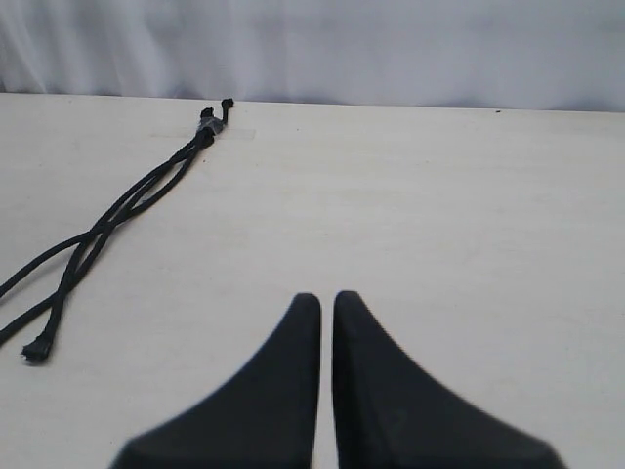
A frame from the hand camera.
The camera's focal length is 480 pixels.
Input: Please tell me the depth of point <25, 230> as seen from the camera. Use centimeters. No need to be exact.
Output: 45 centimeters
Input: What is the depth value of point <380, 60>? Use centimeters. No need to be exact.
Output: 64 centimeters
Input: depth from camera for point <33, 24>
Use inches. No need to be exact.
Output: 27 inches
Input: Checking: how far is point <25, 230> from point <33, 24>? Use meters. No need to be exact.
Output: 0.38 meters
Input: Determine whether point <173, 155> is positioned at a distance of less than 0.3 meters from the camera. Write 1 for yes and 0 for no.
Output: 0
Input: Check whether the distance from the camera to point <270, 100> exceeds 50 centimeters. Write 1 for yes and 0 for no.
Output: 1
